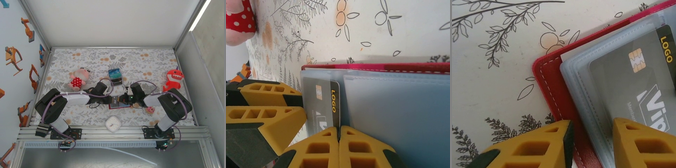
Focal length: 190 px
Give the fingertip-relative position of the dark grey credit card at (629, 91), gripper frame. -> Right: 19 mm; up: 13 mm; forward: 13 mm.
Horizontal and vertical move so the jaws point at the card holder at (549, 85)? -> Left: 20 mm; up: 21 mm.
